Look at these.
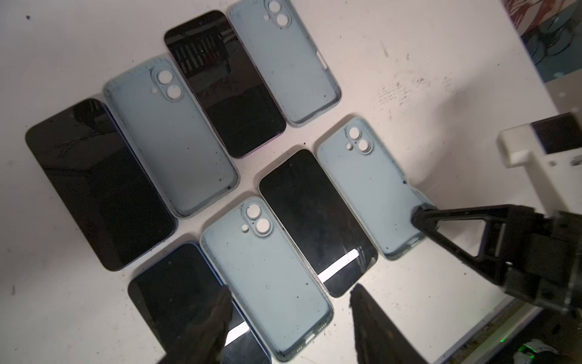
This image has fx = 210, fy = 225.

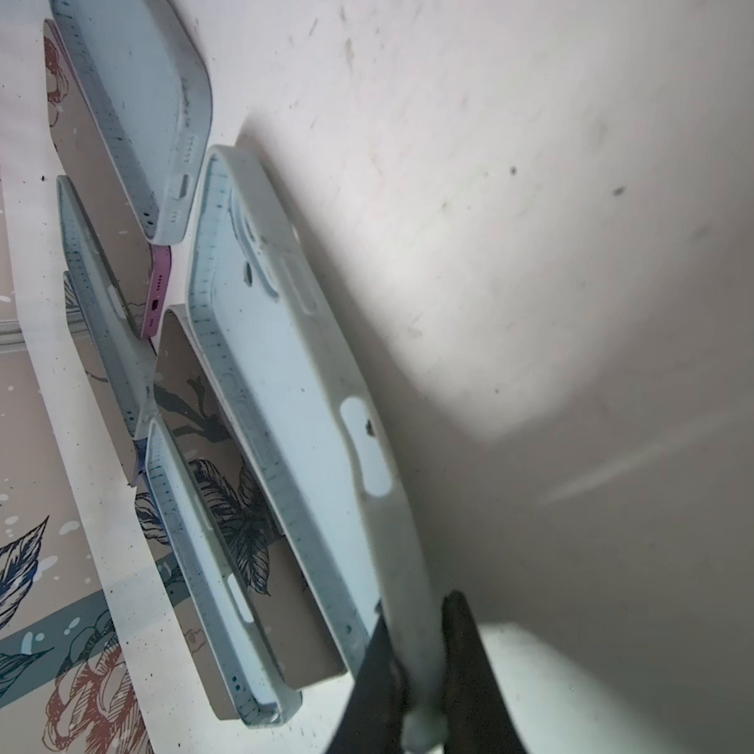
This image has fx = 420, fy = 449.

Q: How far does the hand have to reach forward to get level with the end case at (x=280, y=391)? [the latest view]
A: Around 55 mm.
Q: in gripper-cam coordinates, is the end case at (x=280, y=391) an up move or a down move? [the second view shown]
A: Up.
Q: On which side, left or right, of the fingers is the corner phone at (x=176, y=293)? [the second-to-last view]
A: Left.
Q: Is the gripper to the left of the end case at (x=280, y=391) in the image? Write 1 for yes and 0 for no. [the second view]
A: 0
